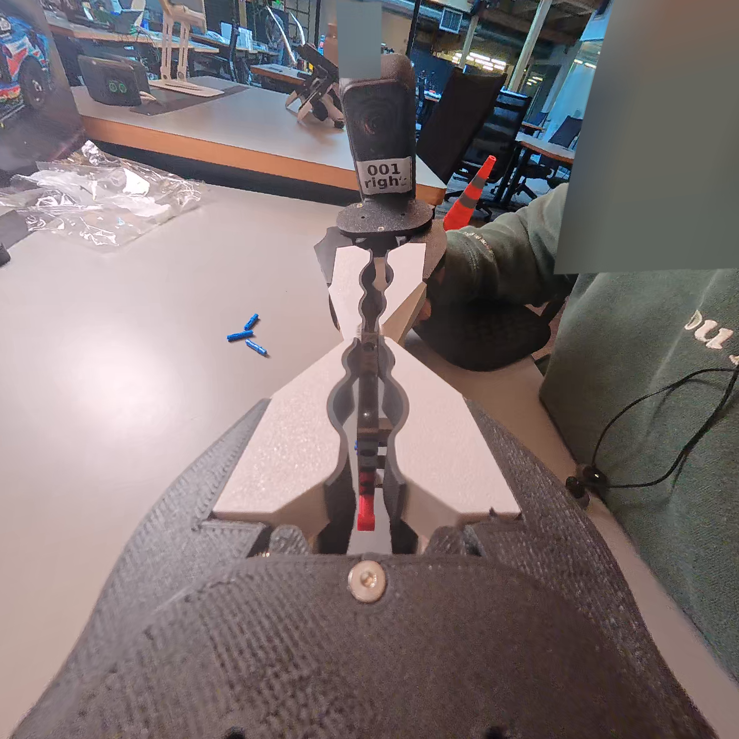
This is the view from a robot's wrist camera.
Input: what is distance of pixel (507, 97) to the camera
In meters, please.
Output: I'd estimate 2.829 m.
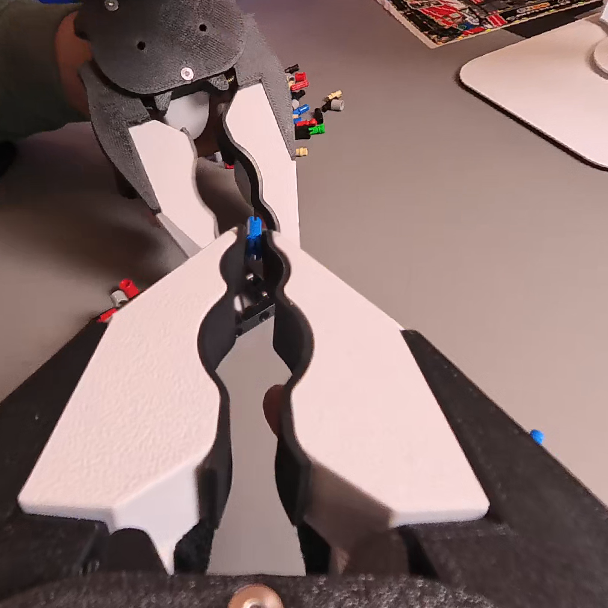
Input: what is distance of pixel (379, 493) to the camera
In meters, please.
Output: I'd estimate 0.068 m.
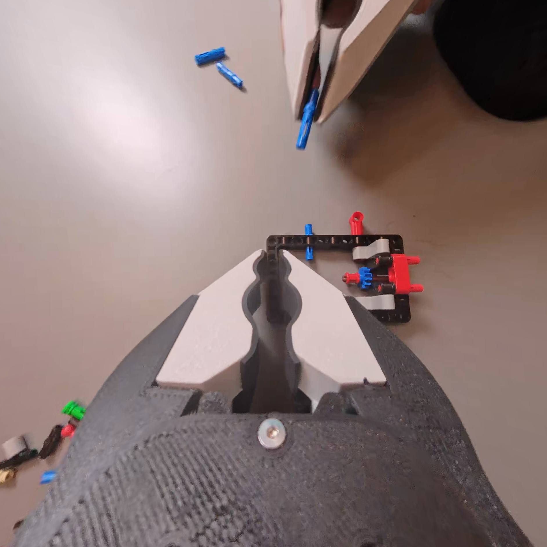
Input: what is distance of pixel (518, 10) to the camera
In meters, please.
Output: I'd estimate 0.177 m.
